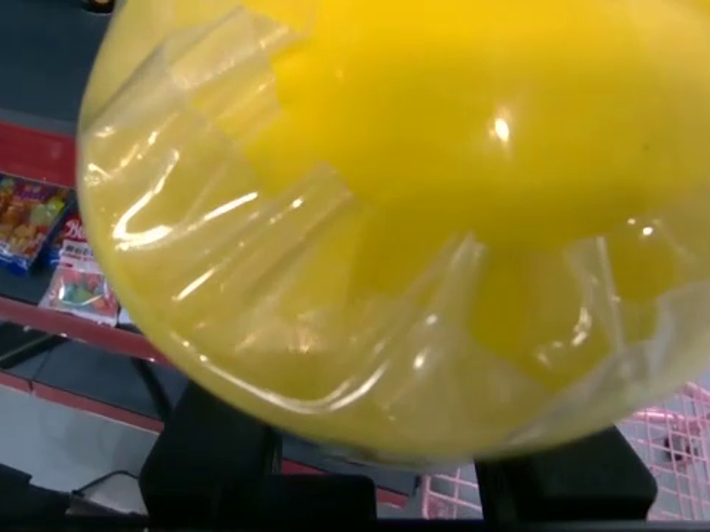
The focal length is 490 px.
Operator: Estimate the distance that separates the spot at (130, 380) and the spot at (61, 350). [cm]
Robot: 19.1 cm
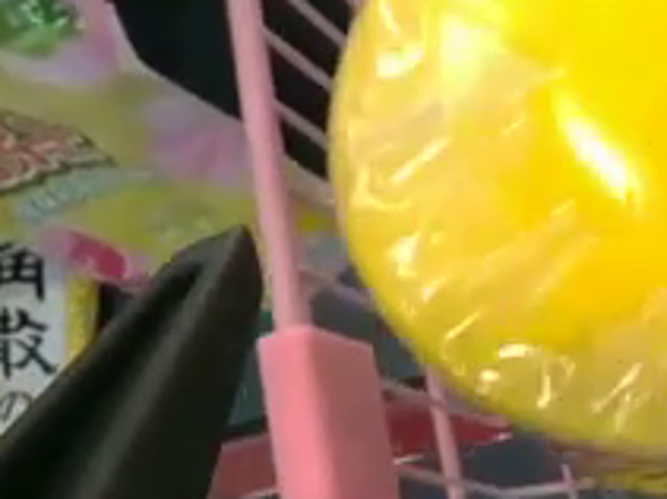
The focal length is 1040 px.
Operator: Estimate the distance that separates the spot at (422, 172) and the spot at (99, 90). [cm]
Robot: 27.1 cm
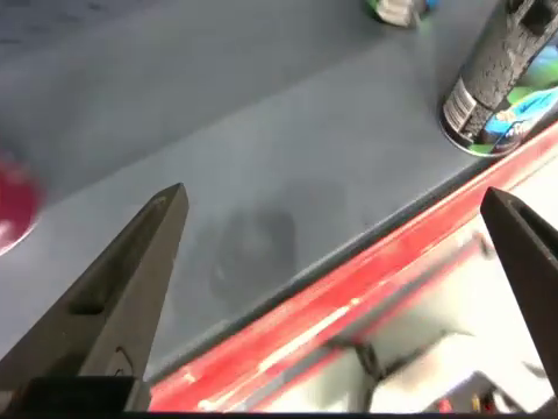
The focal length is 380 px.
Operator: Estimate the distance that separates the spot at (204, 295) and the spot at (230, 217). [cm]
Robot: 5.6 cm
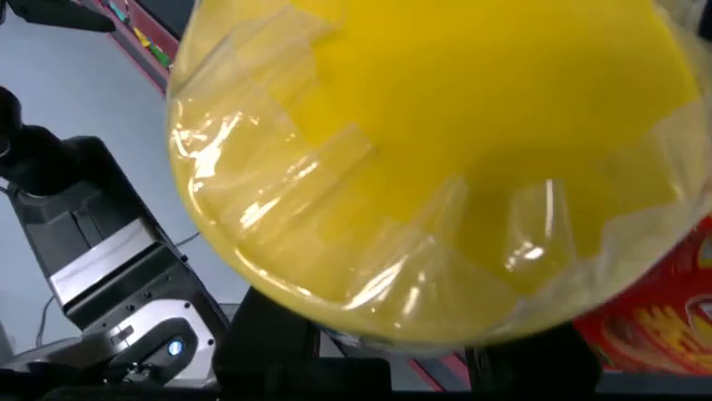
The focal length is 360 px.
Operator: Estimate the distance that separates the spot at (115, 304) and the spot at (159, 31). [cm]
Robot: 39.0 cm
